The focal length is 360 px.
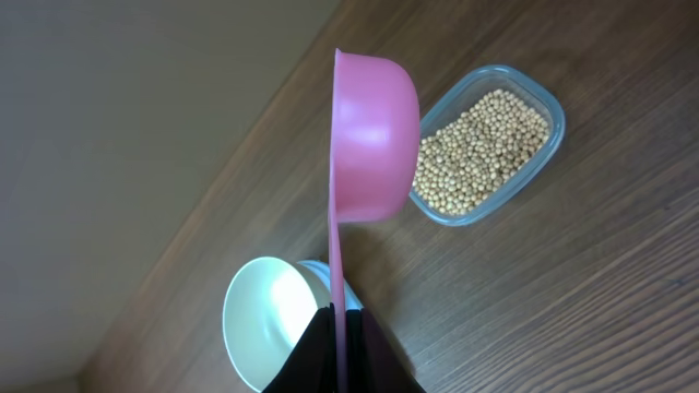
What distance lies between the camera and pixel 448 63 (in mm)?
450

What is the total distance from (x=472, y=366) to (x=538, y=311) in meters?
0.10

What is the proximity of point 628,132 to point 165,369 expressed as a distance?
856mm

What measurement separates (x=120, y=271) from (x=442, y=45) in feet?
2.44

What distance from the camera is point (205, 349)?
0.66 meters

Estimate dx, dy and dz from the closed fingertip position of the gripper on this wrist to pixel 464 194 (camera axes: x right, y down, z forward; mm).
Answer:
(120, -36, 262)

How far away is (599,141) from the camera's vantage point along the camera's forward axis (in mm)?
353

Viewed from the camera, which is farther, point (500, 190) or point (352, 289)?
point (352, 289)

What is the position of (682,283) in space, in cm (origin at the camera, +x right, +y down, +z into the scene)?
(29.6, 7.7, 30.8)

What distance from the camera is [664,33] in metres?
0.33

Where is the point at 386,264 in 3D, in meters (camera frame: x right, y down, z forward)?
(0.053, 0.091, 0.469)

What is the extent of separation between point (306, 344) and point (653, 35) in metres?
0.45

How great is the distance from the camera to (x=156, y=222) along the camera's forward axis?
687 mm

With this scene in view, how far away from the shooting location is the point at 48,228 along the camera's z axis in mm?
562

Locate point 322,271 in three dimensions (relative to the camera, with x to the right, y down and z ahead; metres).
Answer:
(-0.031, 0.103, 0.484)

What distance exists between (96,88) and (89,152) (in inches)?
4.20

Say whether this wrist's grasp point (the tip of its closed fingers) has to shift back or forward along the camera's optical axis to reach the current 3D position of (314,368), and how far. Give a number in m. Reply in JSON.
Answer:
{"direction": "back", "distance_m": 0.033}

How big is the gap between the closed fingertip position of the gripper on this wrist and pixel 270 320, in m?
0.45

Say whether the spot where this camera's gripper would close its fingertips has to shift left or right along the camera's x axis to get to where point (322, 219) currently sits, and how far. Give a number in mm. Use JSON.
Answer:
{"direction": "left", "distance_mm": 35}

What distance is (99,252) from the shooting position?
664mm

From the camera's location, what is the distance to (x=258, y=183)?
0.62 m

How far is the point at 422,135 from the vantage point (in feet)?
1.28

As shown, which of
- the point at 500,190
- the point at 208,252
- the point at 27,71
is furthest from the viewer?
the point at 208,252

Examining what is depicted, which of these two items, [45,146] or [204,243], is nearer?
[45,146]

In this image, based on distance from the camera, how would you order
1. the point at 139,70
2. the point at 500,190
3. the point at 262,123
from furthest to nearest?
the point at 262,123 > the point at 139,70 > the point at 500,190

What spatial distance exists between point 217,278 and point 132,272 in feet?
0.80

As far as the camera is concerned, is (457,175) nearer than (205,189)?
Yes
